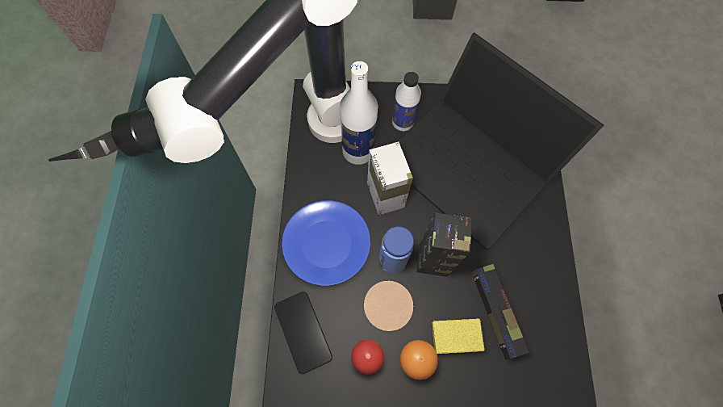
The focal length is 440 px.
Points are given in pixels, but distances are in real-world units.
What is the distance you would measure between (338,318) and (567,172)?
4.593 feet

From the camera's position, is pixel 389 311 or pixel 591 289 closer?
pixel 389 311

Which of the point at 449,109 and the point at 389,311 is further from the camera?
the point at 449,109

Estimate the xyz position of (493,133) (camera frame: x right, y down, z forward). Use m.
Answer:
(0.309, -0.163, 1.026)

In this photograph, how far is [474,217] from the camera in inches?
38.41

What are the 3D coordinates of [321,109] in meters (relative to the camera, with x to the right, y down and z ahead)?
(-0.085, -0.200, 0.932)

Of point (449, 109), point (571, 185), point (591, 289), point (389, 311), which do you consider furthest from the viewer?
point (571, 185)

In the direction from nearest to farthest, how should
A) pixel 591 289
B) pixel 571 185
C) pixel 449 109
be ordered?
pixel 449 109 → pixel 591 289 → pixel 571 185

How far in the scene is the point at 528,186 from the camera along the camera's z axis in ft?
3.30

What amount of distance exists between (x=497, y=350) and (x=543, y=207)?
0.34 meters

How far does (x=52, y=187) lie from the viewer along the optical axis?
71.77 inches

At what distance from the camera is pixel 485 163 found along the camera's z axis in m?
1.02

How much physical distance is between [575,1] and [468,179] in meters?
1.77

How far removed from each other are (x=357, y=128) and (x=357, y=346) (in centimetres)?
42.7

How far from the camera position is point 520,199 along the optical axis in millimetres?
993

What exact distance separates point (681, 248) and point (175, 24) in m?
2.47

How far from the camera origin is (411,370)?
2.676 ft

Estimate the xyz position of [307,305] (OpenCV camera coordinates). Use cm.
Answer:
(-11.2, 21.1, 90.5)

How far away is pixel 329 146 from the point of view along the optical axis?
1.05 m

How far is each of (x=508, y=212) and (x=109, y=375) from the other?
853 mm

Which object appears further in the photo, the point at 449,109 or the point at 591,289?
the point at 591,289

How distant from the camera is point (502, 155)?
103.3cm

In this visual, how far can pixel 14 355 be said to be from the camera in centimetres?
158.5
